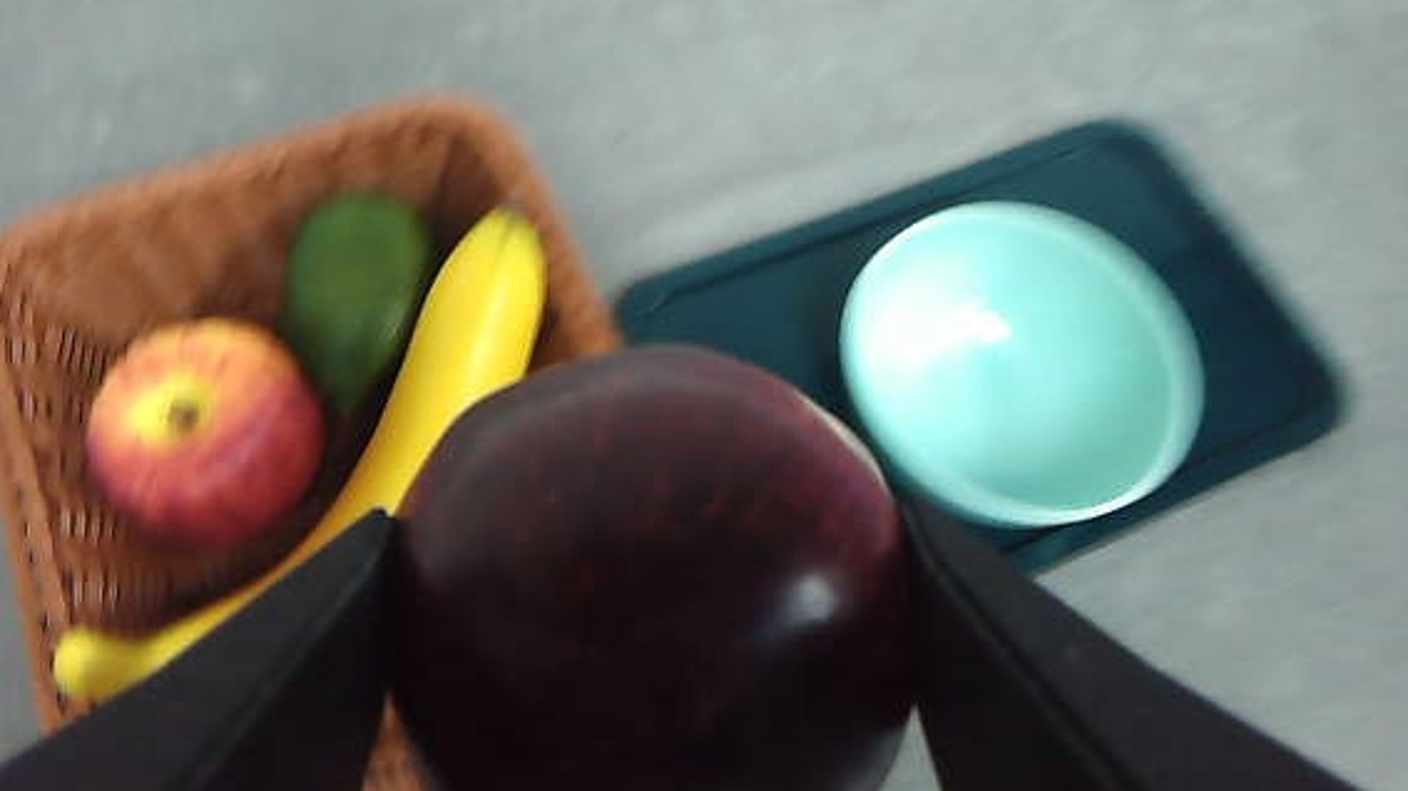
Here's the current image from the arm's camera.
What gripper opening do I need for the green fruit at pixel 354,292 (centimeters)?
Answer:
~4.5 centimeters.
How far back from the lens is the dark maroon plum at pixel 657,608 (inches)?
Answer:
~3.7 inches.
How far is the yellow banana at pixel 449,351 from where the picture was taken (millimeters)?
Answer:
~376 millimeters.
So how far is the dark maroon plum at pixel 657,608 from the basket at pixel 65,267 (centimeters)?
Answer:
~36.7 centimeters.
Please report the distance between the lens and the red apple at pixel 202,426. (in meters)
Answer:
~0.348 meters.
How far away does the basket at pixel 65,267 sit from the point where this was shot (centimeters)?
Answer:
~39.7 centimeters.
